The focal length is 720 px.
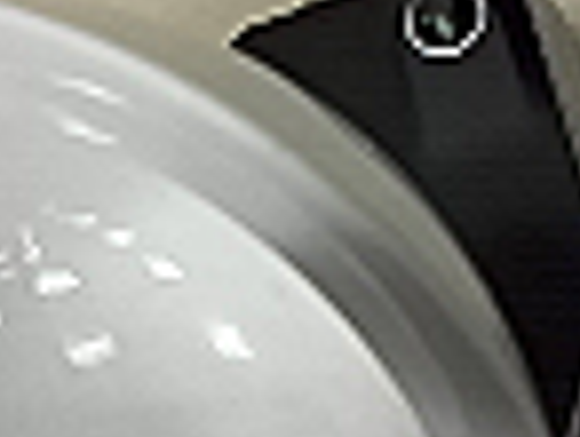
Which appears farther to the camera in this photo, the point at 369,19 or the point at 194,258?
the point at 369,19

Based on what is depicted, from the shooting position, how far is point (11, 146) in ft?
0.555

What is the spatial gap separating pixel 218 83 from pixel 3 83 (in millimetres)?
40

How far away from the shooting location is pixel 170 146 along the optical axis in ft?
0.451

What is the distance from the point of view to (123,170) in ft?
0.558

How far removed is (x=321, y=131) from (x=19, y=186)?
7.4cm

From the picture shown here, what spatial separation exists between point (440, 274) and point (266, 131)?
4.9 cm

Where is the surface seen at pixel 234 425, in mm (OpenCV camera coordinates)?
(-13, 51, 182)

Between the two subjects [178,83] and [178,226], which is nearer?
[178,83]

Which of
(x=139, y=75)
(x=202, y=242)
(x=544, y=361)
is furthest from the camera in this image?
(x=544, y=361)

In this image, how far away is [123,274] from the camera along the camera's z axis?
18.2 cm

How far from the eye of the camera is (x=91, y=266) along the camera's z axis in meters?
0.182

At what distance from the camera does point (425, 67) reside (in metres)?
0.504

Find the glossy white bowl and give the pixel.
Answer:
(19, 305)

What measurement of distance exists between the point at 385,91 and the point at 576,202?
157 mm

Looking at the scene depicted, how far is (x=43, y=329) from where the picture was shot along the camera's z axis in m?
0.186

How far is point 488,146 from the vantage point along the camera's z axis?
48.1cm

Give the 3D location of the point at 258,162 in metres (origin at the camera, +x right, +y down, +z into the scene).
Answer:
(-0.006, -0.011, 0.138)
